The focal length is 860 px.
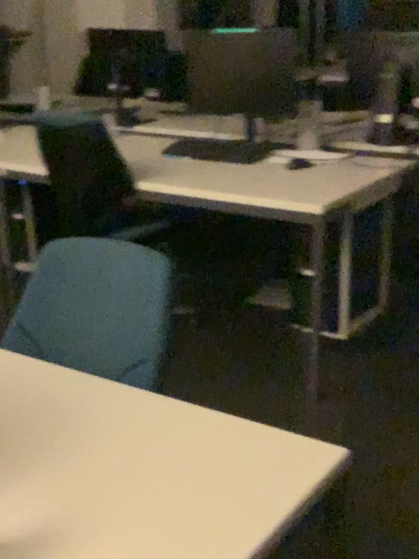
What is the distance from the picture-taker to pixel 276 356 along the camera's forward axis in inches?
137

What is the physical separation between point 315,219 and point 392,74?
3.48 feet

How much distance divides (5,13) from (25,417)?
3.55 meters

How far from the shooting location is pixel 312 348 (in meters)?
3.35

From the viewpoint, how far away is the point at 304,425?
292 cm

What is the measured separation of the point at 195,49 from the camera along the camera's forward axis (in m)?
3.84

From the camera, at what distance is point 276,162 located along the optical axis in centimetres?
358

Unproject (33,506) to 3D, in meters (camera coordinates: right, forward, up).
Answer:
(-0.26, 1.28, -0.34)

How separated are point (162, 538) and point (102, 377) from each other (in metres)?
0.64

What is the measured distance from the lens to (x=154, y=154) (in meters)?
3.74

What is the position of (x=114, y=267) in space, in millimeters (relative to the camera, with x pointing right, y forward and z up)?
(-198, 1791, 24)

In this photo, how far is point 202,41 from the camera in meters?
3.82

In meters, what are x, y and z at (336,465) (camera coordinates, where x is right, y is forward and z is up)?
(0.21, 1.42, -0.31)

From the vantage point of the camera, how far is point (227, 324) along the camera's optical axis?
3819 mm

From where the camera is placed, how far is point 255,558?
1206 millimetres
